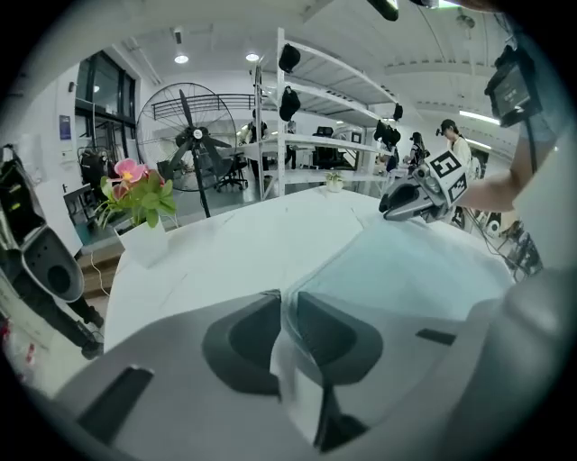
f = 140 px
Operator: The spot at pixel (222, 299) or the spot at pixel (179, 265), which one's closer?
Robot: spot at pixel (222, 299)
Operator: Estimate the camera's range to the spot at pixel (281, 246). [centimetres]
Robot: 21.5
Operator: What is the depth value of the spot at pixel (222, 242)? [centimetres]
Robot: 21.9
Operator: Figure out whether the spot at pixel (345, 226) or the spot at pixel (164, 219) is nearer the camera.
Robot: spot at pixel (345, 226)
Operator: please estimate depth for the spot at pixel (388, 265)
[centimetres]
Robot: 14.8
